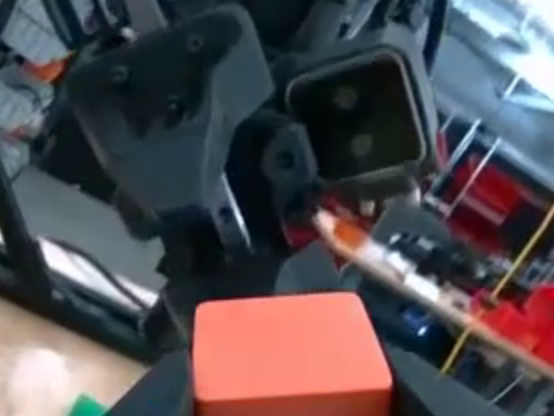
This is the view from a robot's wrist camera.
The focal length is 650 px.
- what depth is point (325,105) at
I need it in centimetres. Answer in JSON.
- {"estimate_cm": 24.1}
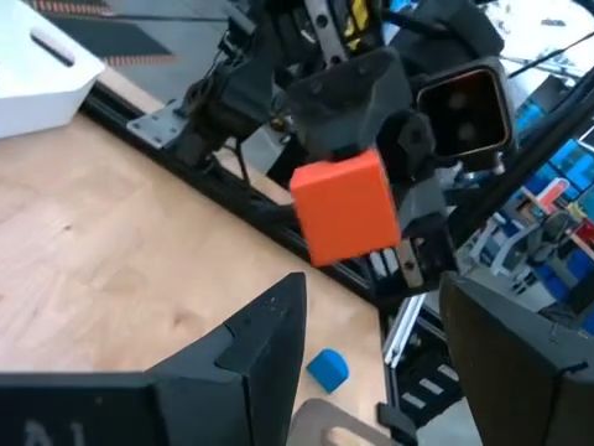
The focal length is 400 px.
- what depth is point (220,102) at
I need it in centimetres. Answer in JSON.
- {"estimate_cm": 50.0}
